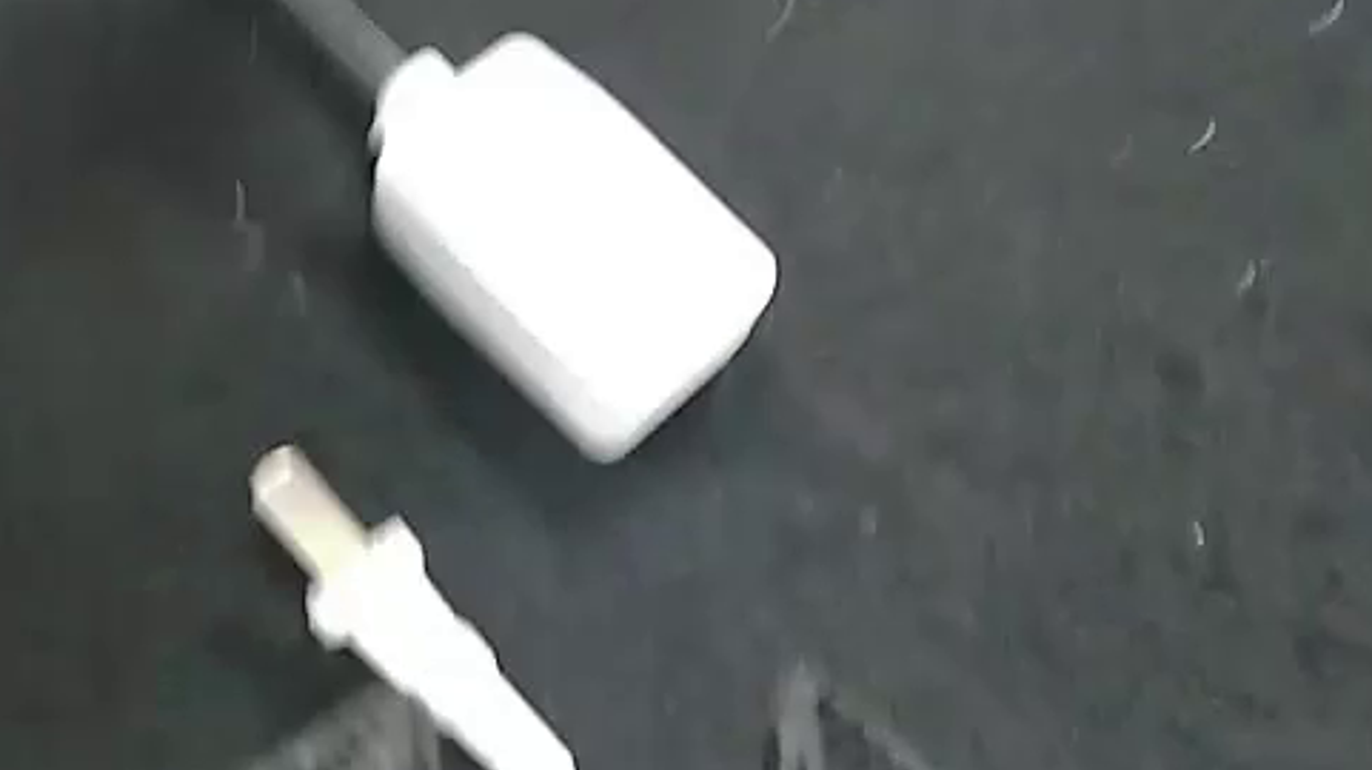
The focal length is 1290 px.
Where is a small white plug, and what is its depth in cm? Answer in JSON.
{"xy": [557, 232], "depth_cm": 15.9}
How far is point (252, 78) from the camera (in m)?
0.174
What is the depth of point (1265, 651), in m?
0.188
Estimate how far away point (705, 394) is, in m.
0.178
